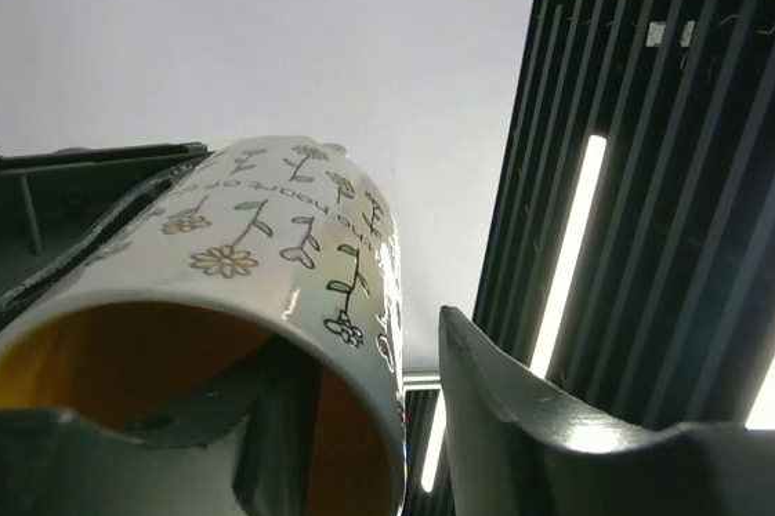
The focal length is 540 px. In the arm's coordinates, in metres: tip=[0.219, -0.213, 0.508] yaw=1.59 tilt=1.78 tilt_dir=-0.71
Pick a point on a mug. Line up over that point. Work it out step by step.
Mug: at (274, 242)
Spot straight below the gripper: (48, 334)
Error right in the image ≈ 0.022 m
Error up in the image ≈ -0.021 m (measured in the arm's xy plane; from this camera angle, the point appears above the landing spot)
Image right, in the arm's axes = (cos(yaw), sin(yaw)) = (cos(1.59), sin(1.59)) = (-0.019, 1.000)
Image up, in the arm's axes = (-sin(yaw), cos(yaw)) = (-1.000, -0.019)
Move = error right × image right + error up × image up = 0.022 × (-0.019, 1.000) + (-0.021) × (-1.000, -0.019) = (0.021, 0.022) m
Target = tip + move = (0.219, -0.213) + (0.021, 0.022) = (0.240, -0.191) m
Distance to move = √(0.021² + 0.022²) = 0.030 m
Lined up already (within 0.02 m)? 0.030 ≥ 0.02, so no
